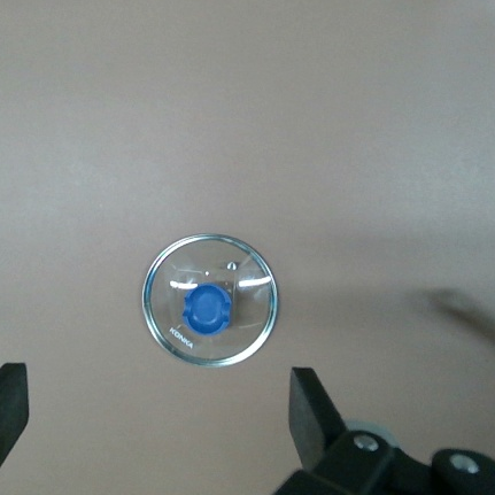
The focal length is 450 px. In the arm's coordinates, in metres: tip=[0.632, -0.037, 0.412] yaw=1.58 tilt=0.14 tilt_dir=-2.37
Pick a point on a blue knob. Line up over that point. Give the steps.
Blue knob: pixel (208, 304)
Where the gripper would land: (211, 275)
Offset right in the image ≈ -0.001 m
Offset up in the image ≈ -0.029 m
Image right, in the arm's axes = (cos(yaw), sin(yaw)) = (cos(1.58), sin(1.58)) = (-0.009, 1.000)
Image up, in the arm's axes = (-sin(yaw), cos(yaw)) = (-1.000, -0.009)
Move = offset right × image right + offset up × image up = -0.001 × (-0.009, 1.000) + (-0.029) × (-1.000, -0.009) = (0.029, -0.001) m
Target = tip + move = (0.632, -0.037) + (0.029, -0.001) = (0.661, -0.038) m
Distance to move = √(0.029² + (-0.001)²) = 0.029 m
Already lined up (within 0.02 m)? 0.029 ≥ 0.02, so no
